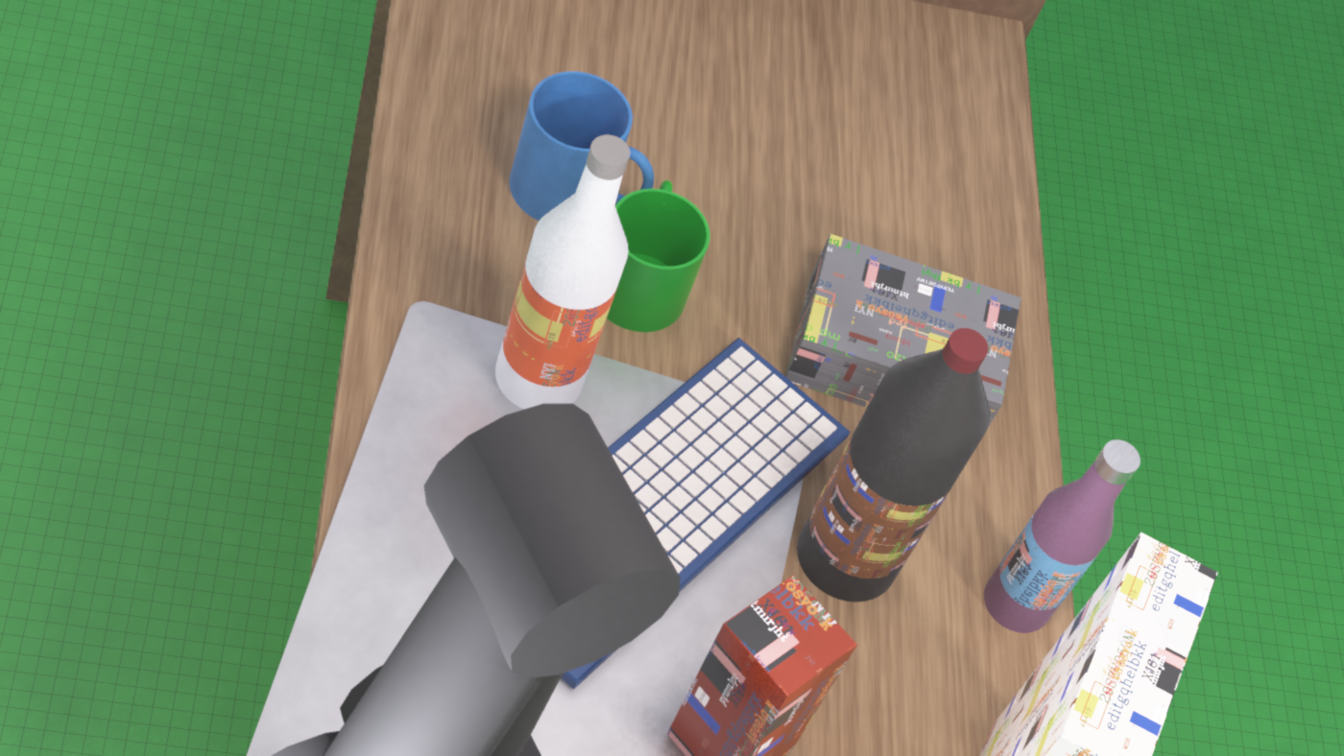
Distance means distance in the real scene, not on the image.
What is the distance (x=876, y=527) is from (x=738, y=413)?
207mm

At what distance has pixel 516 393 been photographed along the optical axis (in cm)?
190.1

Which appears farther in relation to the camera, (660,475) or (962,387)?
(660,475)

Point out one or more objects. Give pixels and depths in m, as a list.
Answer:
- mug [574, 124]: 2.054 m
- box [891, 321]: 1.975 m

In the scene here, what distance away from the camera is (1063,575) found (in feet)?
5.976

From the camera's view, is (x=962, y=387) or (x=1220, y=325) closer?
(x=962, y=387)

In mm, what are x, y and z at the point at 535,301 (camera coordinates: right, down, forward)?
(-109, -61, 1804)

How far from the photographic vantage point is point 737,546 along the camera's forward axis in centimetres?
188.2

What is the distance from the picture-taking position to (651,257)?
203.4 cm

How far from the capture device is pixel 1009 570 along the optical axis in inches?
73.27

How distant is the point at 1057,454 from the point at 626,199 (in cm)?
44.7

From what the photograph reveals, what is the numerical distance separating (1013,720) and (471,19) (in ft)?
2.824

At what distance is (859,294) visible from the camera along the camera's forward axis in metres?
1.984

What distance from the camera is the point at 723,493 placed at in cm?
188.8

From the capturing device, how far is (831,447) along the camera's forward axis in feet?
6.383

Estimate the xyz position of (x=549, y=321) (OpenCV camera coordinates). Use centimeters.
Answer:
(-9.8, -4.5, 181.1)

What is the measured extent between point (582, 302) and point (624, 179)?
1.057 feet

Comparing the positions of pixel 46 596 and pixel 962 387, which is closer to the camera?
pixel 962 387
